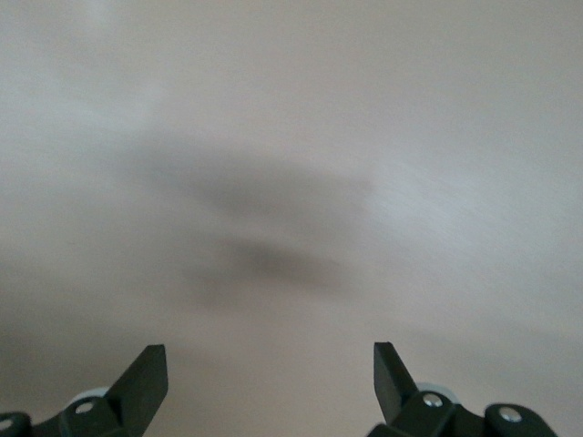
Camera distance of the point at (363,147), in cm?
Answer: 28.3 cm
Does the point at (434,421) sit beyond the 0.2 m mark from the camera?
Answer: no
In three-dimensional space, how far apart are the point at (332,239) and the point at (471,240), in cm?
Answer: 10.9 cm
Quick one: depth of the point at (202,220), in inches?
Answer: 12.0 in
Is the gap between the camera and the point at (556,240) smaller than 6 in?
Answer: no
